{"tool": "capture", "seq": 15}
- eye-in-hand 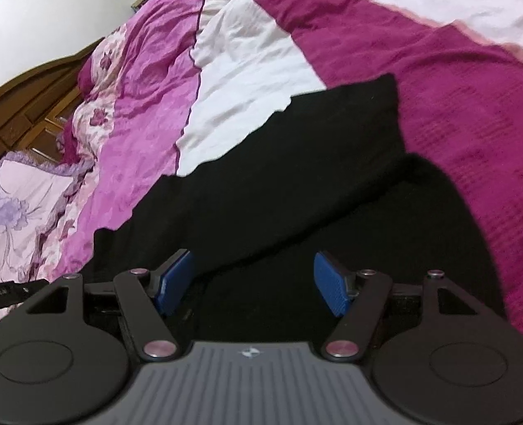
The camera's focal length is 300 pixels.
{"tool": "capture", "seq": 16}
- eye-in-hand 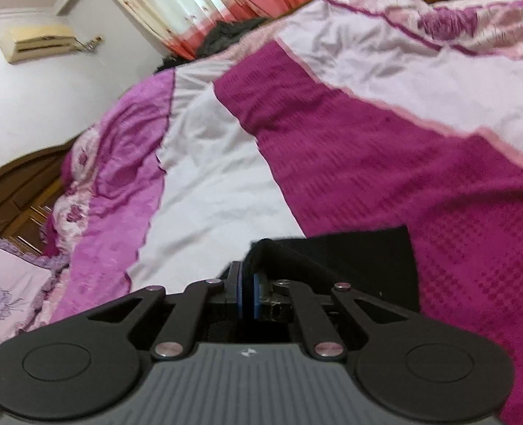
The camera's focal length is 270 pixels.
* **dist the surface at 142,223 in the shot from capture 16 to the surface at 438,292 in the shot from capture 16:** 60 centimetres
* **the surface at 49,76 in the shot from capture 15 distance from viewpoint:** 128 centimetres
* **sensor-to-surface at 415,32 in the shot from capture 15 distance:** 31 centimetres
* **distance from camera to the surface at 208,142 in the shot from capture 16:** 58 centimetres
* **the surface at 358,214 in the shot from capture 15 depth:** 22 centimetres
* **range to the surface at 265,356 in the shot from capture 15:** 6 centimetres
